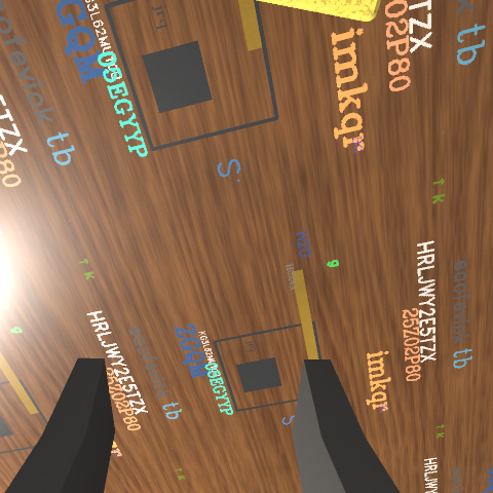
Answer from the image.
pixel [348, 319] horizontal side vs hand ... right
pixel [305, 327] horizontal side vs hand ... right
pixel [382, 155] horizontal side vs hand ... right
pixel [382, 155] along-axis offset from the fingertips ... 0.160 meters
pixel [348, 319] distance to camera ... 0.293 meters
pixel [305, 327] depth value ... 0.296 meters
